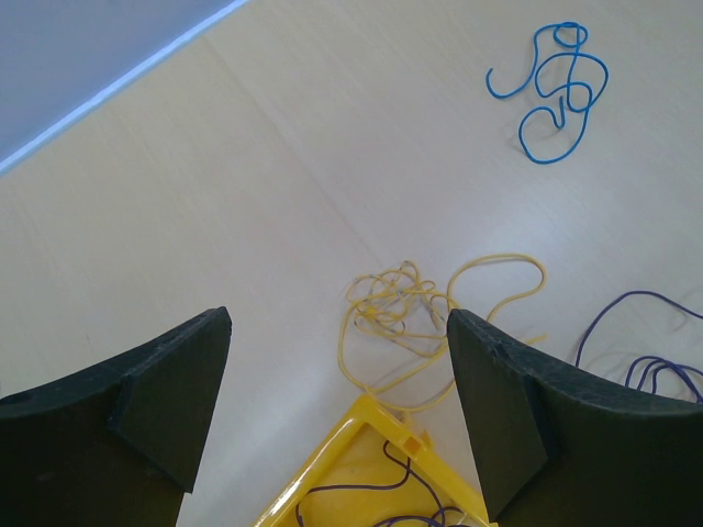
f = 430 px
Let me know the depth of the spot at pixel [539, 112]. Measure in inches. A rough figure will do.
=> It's roughly 12 inches from the lens.
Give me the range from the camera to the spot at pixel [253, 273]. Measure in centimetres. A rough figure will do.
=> I'd say 32 centimetres.
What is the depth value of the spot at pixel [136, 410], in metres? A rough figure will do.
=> 0.09 metres from the camera.
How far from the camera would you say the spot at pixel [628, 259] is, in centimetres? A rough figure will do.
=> Roughly 29 centimetres from the viewpoint.
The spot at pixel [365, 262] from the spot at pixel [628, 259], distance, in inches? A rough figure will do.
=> It's about 7 inches.
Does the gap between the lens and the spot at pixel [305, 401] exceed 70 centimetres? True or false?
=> false
